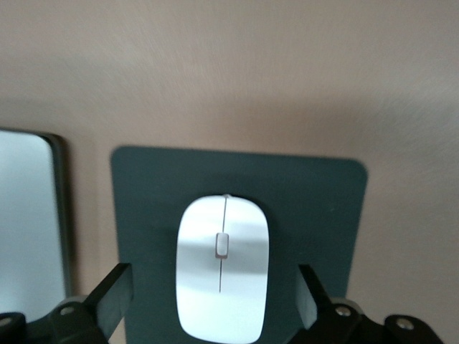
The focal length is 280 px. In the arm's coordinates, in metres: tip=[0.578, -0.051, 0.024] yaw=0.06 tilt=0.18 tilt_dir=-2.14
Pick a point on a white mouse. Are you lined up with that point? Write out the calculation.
White mouse: pixel (223, 269)
Where the gripper would land: (216, 271)
Gap right in the image ≈ 0.004 m
Gap up in the image ≈ 0.003 m
Image right, in the arm's axes = (cos(yaw), sin(yaw)) = (cos(0.06), sin(0.06)) = (0.998, 0.060)
Image up, in the arm's axes = (-sin(yaw), cos(yaw)) = (-0.060, 0.998)
Move = gap right * image right + gap up * image up = 0.004 * (0.998, 0.060) + 0.003 * (-0.060, 0.998) = (0.004, 0.003) m
New position = tip + move = (0.578, -0.051) + (0.004, 0.003) = (0.582, -0.048) m
Length of the move = sqrt(0.004^2 + 0.003^2) = 0.005 m
Lined up (within 0.02 m)? 0.005 < 0.02, so yes
